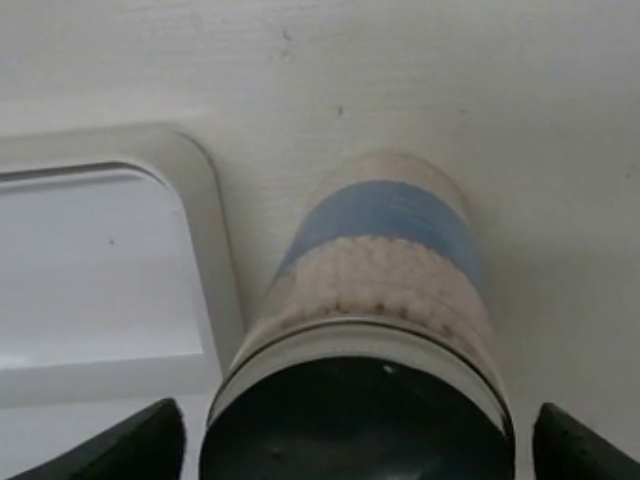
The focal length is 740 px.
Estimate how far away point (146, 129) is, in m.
0.25
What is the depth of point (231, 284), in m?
0.27
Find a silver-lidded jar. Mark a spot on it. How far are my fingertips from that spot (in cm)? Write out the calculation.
Where the fingertips would meet: pixel (356, 418), depth ≈ 14.9 cm
Silver-lidded jar: pixel (355, 462), depth ≈ 12.7 cm
Forward = object depth - fingertip depth = 12.7 - 14.9 = -2.2 cm
Right of the fingertips ≈ 0.1 cm
Down from the fingertips ≈ 0.5 cm
Distance = √(forward² + right² + down²) = √((-2.2)² + 0.1² + 0.5²) = 2.3 cm
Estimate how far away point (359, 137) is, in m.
0.25
